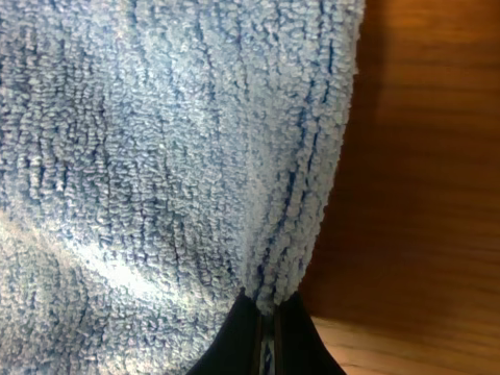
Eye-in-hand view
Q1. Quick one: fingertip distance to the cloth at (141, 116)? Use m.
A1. 0.065 metres

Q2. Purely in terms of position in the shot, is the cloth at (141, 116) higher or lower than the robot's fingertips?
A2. higher

